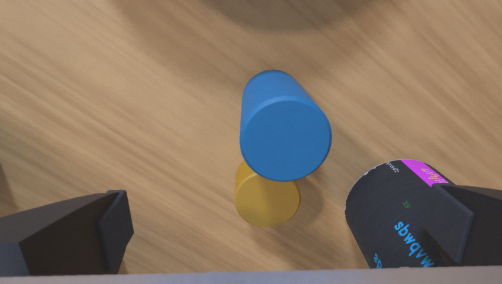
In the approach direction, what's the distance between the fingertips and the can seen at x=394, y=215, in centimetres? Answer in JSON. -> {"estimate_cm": 3.4}
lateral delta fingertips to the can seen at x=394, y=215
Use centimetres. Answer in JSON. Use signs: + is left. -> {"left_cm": -6.1}
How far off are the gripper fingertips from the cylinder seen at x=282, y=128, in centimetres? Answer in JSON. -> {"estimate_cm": 2.9}
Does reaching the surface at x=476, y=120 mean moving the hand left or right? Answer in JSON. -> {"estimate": "right"}
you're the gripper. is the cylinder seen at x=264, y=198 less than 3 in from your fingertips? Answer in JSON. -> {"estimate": true}
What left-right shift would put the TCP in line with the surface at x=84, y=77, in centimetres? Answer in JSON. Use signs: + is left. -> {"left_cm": 10.1}
